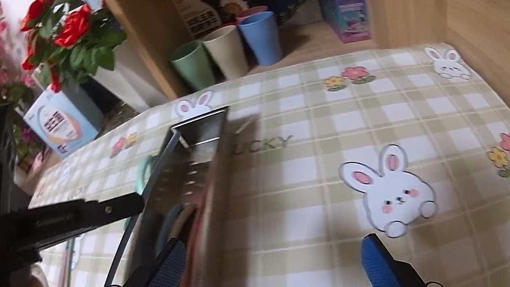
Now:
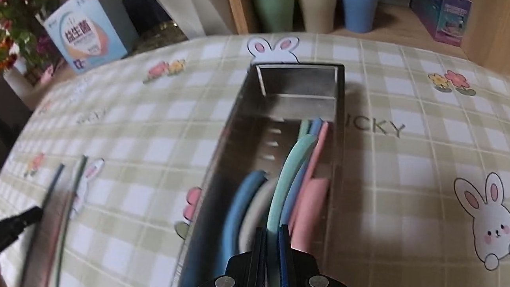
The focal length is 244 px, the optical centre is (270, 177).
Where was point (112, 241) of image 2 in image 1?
[99, 276]
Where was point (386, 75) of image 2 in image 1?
[281, 97]
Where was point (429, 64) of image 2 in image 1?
[326, 70]
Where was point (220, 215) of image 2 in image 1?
[153, 238]
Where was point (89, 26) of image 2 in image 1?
[62, 116]
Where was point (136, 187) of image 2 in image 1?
[110, 235]
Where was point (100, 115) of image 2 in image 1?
[83, 190]
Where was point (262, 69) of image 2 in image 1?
[177, 129]
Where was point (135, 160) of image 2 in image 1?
hidden
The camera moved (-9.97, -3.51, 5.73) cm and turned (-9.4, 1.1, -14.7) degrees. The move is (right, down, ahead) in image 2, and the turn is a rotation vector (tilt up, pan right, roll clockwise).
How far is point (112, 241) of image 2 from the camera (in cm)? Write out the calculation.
Same point in image 1: (99, 276)
Lens distortion: too large to triangulate
Estimated depth ~ 20.0 cm
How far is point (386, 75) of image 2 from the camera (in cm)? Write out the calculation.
Same point in image 1: (281, 97)
Lens distortion: too large to triangulate
Estimated depth ~ 26.1 cm
